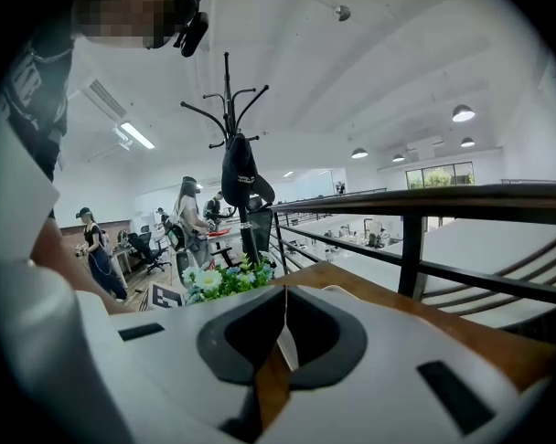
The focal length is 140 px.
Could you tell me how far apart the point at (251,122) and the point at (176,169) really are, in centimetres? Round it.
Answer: 258
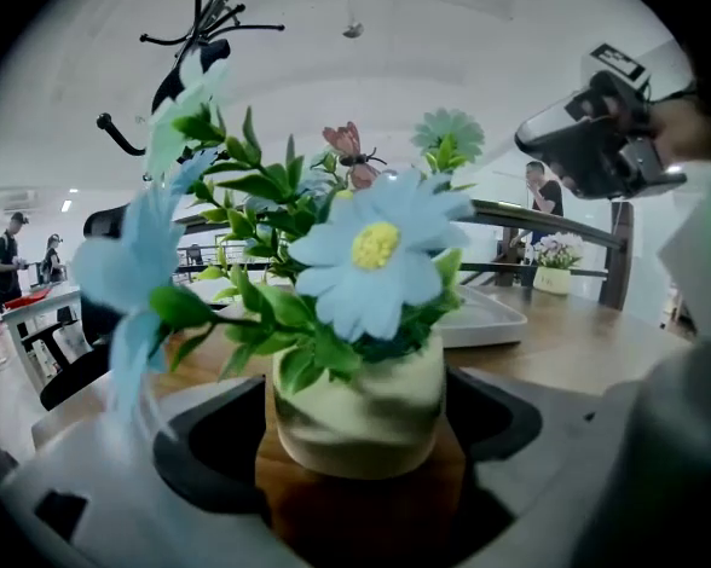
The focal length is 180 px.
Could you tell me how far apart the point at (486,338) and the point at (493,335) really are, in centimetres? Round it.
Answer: 1
